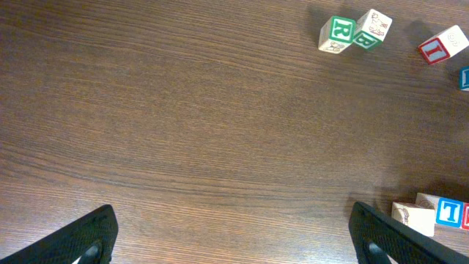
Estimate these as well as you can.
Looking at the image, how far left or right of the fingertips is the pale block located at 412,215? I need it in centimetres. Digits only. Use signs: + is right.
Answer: 20.5
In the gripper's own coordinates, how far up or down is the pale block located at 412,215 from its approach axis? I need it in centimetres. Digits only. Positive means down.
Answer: 13.2
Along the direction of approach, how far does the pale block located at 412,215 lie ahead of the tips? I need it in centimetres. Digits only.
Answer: 13.1
